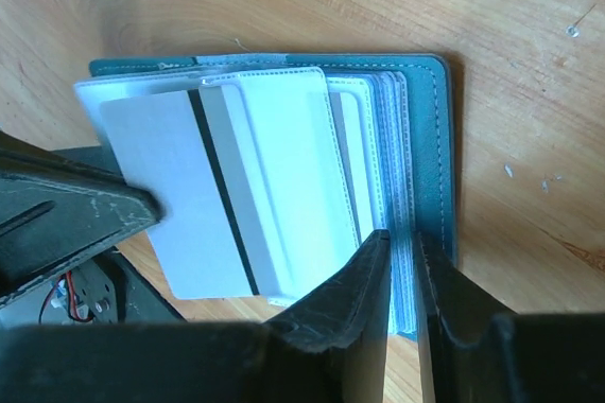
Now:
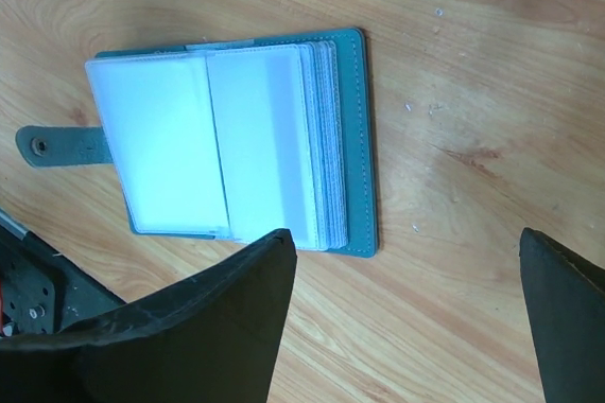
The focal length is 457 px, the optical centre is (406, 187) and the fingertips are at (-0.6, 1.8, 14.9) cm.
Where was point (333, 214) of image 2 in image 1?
[403, 295]
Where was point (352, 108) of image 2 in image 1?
[430, 169]
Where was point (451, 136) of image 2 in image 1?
[574, 223]
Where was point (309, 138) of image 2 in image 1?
[371, 207]
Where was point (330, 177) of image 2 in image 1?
[399, 259]
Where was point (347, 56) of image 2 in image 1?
[423, 96]
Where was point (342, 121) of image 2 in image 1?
[415, 186]
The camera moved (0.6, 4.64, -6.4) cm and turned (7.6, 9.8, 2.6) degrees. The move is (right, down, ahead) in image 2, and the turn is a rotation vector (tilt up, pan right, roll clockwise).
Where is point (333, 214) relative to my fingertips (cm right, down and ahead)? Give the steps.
Same point in image 1: (403, 295)
Lens distortion: small
With the camera's turn undone = (403, 295) rotated by (-7.6, -9.8, -2.6) degrees = (329, 366)
Parallax in y = 366 - 214 = 152 px
Pixels from centre = 366 - 187 = 179 px
Depth = (focal length × move down - pixels from centre × move ahead) / parallax = (457 × 4.64 - 179 × (-6.4)) / 152 = (2120.48 - (-1145.6)) / 152 = 3266.08 / 152 = 21.5 cm
Right of the camera = (x - centre x) × depth / focal length = (333 - 406) × 21.5 / 457 = -3.4 cm
Down from the camera = (y - centre y) × depth / focal length = (214 - 187) × 21.5 / 457 = 1.3 cm
Offset = (right, down, depth) - fingertips = (-3.4, 1.3, 21.5) - (-0.6, 1.8, 14.9) = (-2.8, -0.5, 6.6) cm
Between the fingers? no
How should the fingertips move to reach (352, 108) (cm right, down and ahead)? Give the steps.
Same point in image 1: (430, 169)
Lens distortion: small
With the camera's turn undone = (430, 169) rotated by (-7.6, -9.8, -2.6) degrees = (352, 231)
Parallax in y = 231 - 108 = 123 px
Pixels from centre = 231 - 187 = 44 px
Depth = (focal length × move down - pixels from centre × move ahead) / parallax = (457 × 4.64 - 44 × (-6.4)) / 123 = (2120.48 - (-281.6)) / 123 = 2402.08 / 123 = 19.5 cm
Right of the camera = (x - centre x) × depth / focal length = (352 - 406) × 19.5 / 457 = -2.3 cm
Down from the camera = (y - centre y) × depth / focal length = (108 - 187) × 19.5 / 457 = -3.4 cm
Offset = (right, down, depth) - fingertips = (-2.3, -3.4, 19.5) - (-0.6, 1.8, 14.9) = (-1.7, -5.2, 4.6) cm
Between the fingers? no
